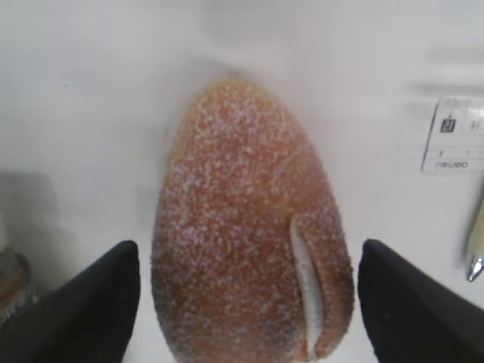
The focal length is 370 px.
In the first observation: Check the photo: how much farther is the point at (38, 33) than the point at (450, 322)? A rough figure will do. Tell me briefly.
Something like 5 cm.
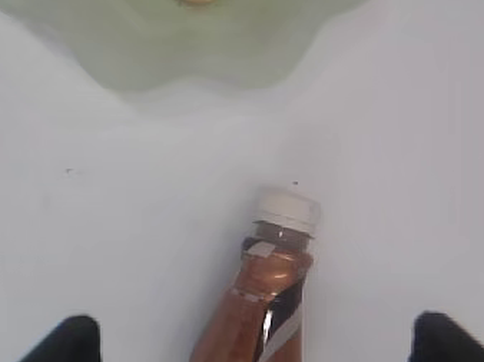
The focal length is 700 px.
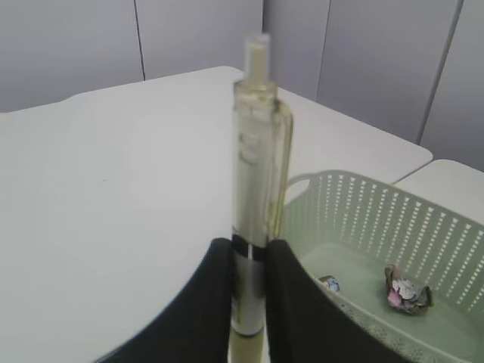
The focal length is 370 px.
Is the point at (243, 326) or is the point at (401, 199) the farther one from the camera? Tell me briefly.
Probably the point at (401, 199).
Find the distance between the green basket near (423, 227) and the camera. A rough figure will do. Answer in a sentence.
It's roughly 36 cm from the lens.
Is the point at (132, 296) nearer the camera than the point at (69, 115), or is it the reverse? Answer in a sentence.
I'd say the point at (132, 296).
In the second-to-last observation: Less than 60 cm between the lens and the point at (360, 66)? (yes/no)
yes
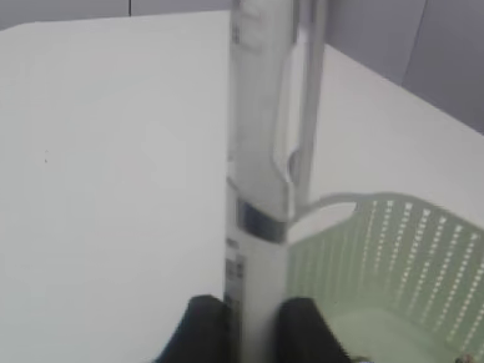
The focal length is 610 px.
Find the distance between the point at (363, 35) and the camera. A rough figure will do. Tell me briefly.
Somewhere near 117 cm.
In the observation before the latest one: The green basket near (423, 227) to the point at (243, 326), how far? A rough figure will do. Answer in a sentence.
That's roughly 30 cm.
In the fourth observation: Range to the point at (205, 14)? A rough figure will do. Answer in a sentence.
It's about 96 cm away.
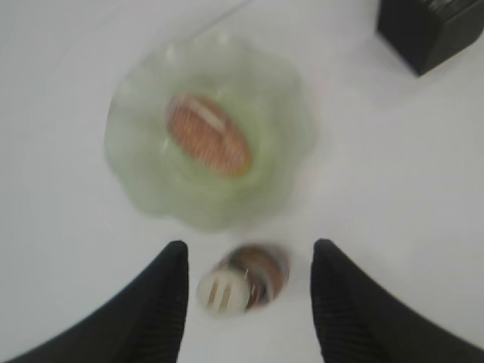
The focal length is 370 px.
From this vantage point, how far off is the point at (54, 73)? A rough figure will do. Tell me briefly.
Looks like 48 cm.
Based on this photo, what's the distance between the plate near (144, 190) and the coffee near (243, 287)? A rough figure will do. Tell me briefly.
Around 20 cm, point to point.
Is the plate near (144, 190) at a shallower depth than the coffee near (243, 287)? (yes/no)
no
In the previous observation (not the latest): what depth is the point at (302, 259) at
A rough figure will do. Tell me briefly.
Maybe 38 cm.
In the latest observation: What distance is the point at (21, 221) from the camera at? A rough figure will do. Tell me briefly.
Roughly 46 cm from the viewpoint.
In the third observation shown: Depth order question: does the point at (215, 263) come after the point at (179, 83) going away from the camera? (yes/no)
no
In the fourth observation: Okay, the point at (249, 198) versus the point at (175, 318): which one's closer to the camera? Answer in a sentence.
That would be the point at (249, 198).
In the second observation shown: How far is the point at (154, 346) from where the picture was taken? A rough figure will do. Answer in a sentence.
Its depth is about 39 cm.
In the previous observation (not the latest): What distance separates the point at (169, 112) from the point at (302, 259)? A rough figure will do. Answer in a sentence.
It comes to 33 cm.
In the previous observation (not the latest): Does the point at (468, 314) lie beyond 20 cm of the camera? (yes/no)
yes
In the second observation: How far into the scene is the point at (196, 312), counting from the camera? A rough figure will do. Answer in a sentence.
I'd say 39 cm.
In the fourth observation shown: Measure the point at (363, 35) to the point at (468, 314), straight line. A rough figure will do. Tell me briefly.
Looks like 86 cm.
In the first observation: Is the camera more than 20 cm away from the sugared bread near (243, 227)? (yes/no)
no
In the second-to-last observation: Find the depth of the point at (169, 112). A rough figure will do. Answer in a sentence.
The depth is 66 cm.
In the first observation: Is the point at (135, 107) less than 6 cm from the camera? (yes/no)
no
